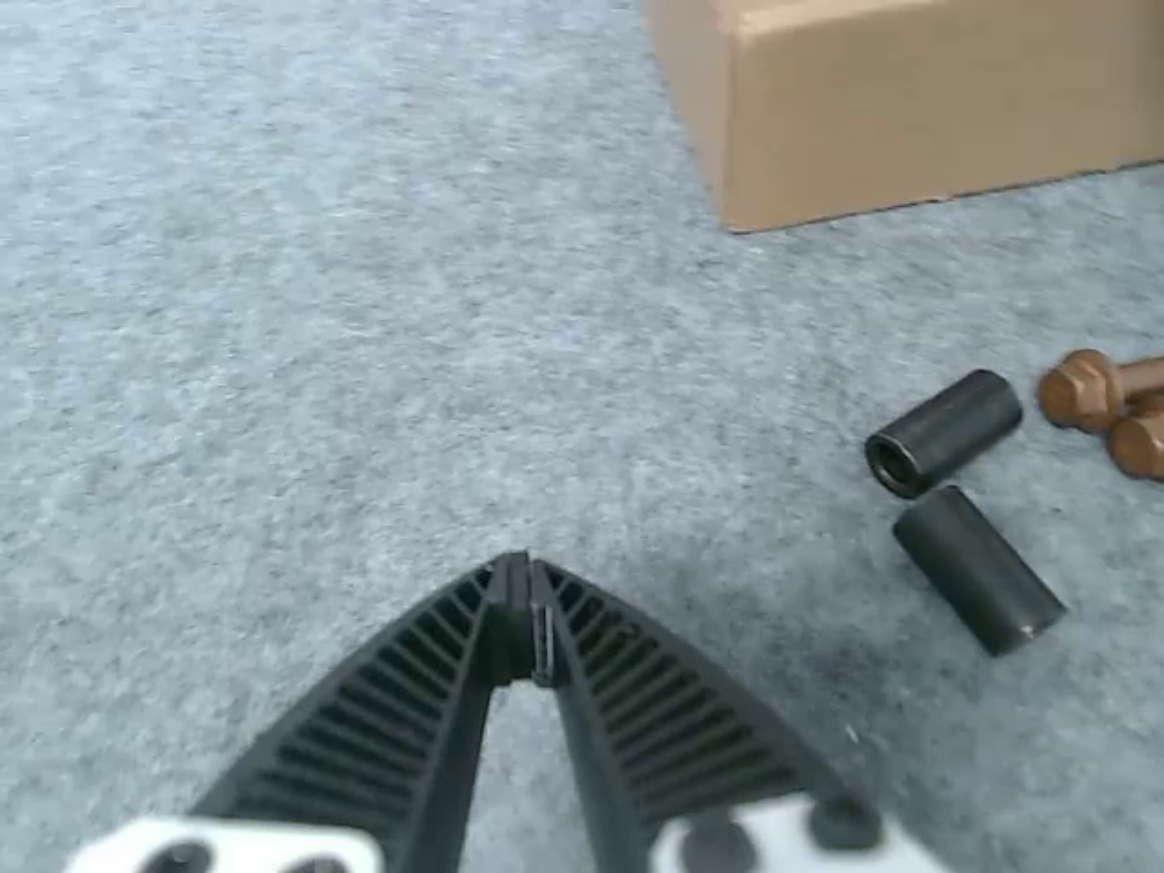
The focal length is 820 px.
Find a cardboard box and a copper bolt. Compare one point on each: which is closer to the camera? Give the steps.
Cardboard box: pixel (826, 108), depth ≈ 22.0 cm
Copper bolt: pixel (1137, 437), depth ≈ 19.0 cm
Depths: 19.0 < 22.0
Closer: copper bolt
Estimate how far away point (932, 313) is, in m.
0.23
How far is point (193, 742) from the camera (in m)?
0.18
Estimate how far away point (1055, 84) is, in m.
0.22
